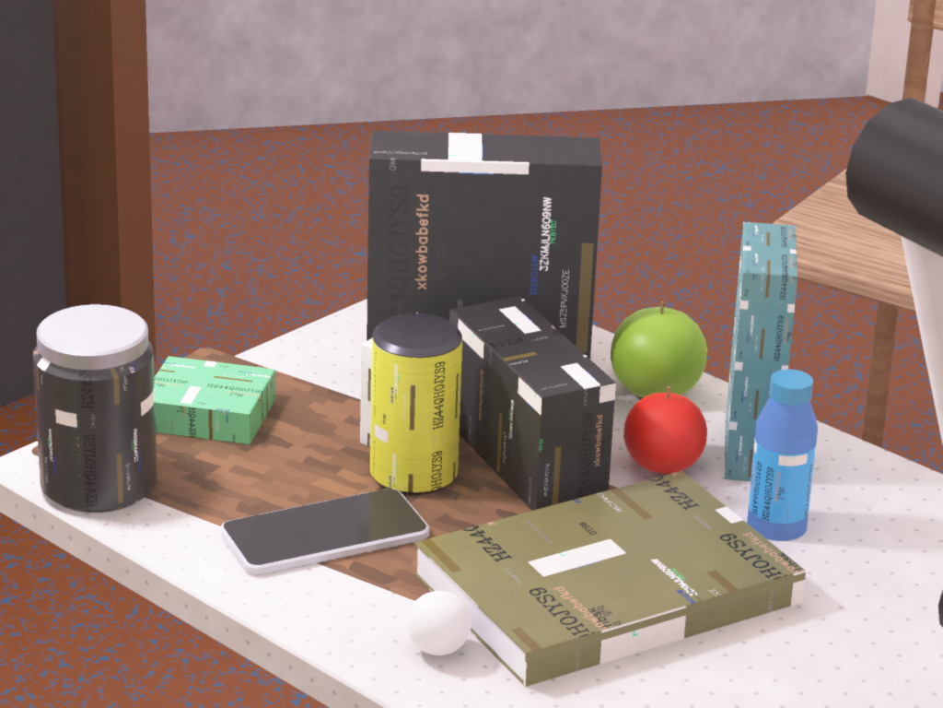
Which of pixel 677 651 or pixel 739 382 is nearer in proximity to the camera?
pixel 677 651

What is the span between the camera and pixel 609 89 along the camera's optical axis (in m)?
4.450

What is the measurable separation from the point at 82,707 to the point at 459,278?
1.057 meters

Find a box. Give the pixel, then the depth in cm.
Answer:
[533, 404], 181.5 cm

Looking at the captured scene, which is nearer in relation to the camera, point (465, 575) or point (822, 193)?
point (465, 575)

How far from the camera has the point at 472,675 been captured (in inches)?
65.44

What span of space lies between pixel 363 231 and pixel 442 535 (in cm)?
223.1

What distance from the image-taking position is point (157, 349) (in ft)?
11.773

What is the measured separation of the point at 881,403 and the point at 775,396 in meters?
1.576

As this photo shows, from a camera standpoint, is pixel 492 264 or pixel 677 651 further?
pixel 492 264

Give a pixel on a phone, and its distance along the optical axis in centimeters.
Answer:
(323,531), 180.0 centimeters

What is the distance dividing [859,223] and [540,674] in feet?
4.571

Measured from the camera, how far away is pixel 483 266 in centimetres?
195.5

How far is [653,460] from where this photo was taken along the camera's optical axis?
188.2 centimetres

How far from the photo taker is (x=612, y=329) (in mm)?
3693

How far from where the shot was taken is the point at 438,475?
1.860 metres

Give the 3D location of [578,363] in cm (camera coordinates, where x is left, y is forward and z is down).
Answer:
(-7.9, 184.8, 0.7)

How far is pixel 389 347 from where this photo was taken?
1816mm

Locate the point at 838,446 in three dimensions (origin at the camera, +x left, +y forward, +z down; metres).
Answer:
(-0.286, 1.954, 0.072)
